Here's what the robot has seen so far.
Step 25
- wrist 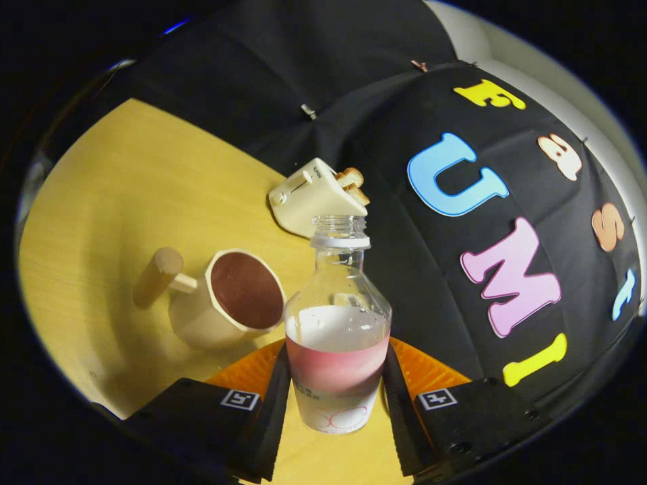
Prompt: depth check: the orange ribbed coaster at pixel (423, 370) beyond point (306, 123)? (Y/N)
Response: N

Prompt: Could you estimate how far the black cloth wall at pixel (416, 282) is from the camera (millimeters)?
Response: 612

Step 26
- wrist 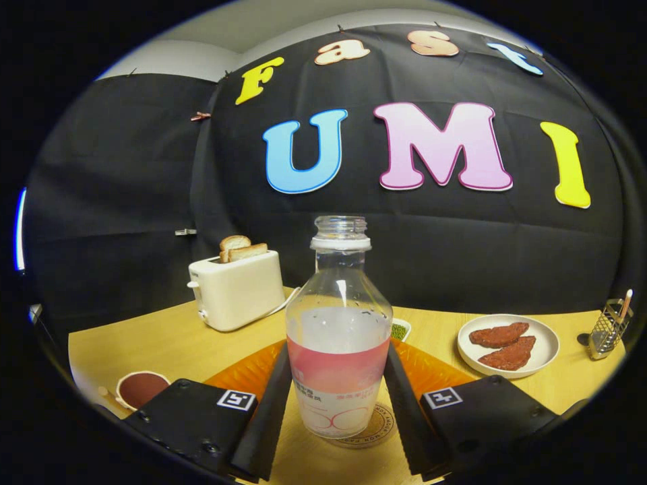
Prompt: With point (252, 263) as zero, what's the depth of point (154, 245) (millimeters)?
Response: 310

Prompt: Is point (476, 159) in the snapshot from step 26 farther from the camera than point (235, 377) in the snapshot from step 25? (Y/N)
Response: Y

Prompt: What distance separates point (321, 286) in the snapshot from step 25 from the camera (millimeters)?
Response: 103

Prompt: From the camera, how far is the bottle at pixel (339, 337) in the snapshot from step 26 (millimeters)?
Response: 93

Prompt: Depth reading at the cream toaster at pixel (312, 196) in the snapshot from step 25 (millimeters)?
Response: 441

